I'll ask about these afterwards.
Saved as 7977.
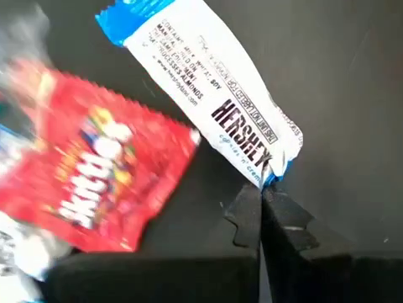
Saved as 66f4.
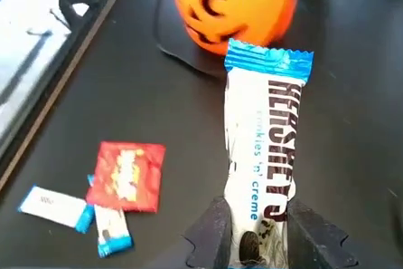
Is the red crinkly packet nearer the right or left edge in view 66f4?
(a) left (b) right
(a)
